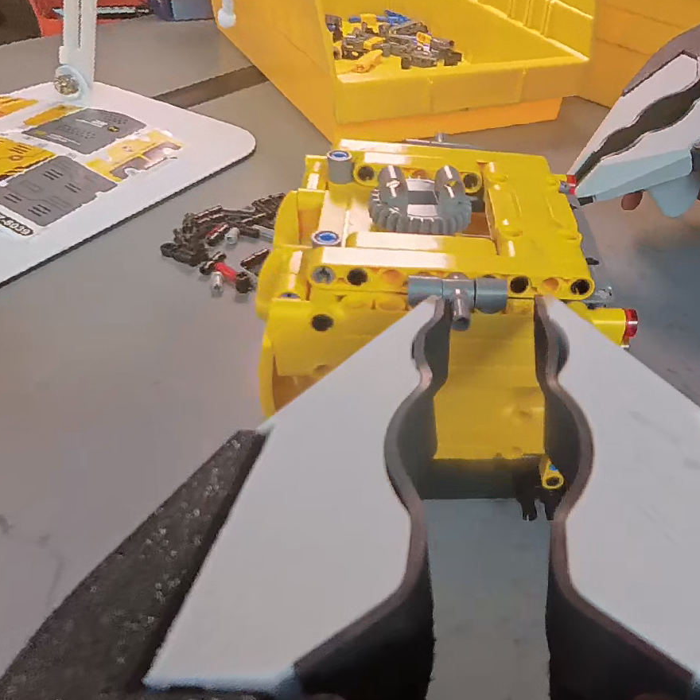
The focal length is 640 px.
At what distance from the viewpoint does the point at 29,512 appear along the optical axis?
9.45 inches

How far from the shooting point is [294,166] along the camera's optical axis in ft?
1.415

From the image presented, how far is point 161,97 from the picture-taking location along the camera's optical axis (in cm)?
51.3

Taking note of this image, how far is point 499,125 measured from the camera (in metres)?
0.480

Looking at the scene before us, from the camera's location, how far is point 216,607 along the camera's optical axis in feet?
0.244

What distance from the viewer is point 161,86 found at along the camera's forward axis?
0.528m

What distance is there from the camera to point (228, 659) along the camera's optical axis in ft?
0.224

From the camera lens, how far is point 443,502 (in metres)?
0.230

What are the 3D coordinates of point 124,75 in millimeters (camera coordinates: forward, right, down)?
(541, -154, -203)

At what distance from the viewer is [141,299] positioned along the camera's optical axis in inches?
12.95
